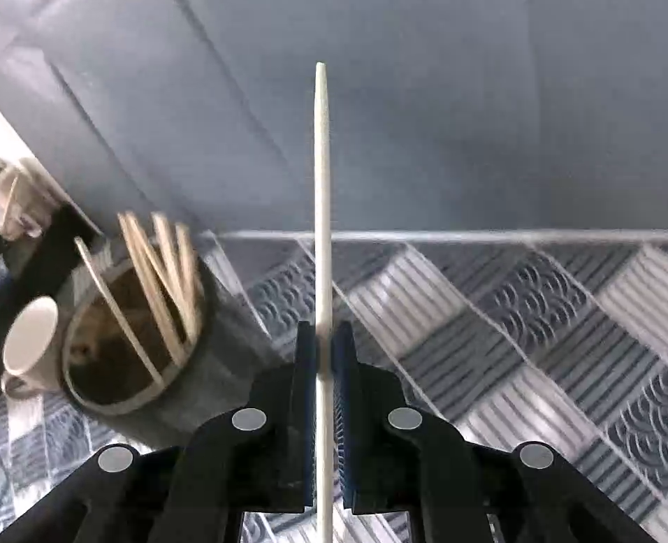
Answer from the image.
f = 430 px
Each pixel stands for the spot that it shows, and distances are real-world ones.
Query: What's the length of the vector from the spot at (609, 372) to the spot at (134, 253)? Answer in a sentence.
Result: Between the spot at (609, 372) and the spot at (134, 253), the distance is 31.8 cm.
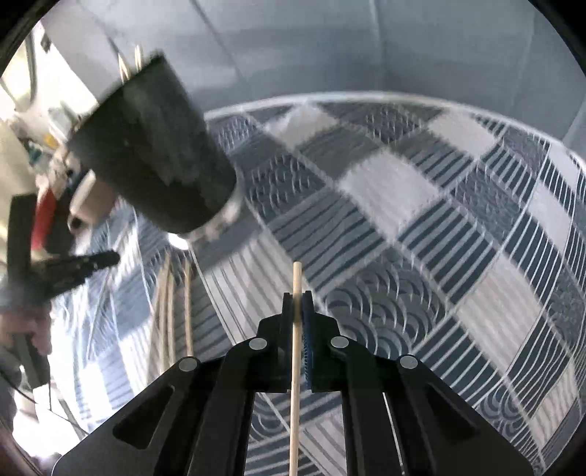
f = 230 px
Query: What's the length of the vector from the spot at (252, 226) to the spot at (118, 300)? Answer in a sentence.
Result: Between the spot at (252, 226) and the spot at (118, 300), the distance is 20.1 cm.
